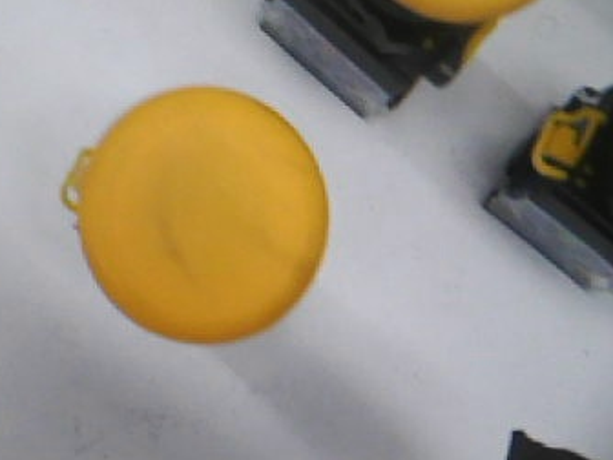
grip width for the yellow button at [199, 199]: 0.037 m.
